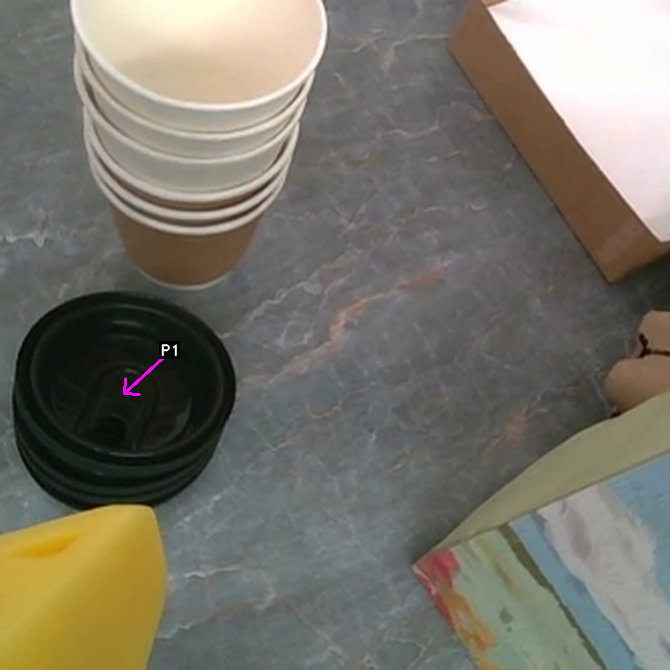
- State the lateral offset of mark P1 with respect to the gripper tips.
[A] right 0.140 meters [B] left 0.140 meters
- [B] left 0.140 meters
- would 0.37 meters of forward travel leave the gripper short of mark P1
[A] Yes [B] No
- [B] No
